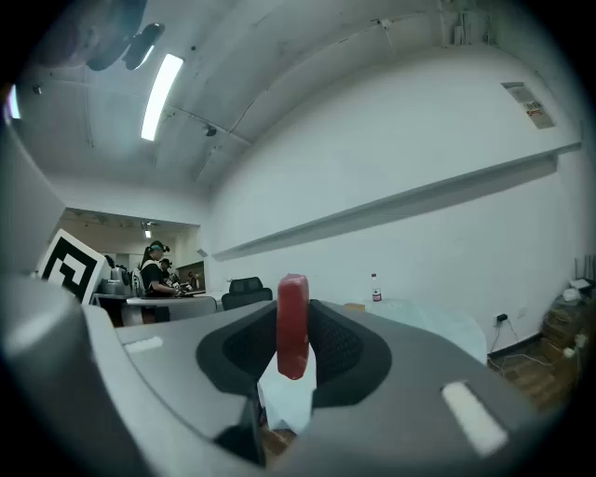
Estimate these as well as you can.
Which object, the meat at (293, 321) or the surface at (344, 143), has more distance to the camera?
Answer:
surface at (344, 143)
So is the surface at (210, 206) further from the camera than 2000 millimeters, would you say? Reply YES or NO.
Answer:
YES
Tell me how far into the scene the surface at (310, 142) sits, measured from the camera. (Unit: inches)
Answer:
51.4
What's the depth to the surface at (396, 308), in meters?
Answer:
0.724
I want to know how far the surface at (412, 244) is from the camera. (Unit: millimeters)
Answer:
879
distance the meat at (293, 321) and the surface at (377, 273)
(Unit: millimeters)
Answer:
1142
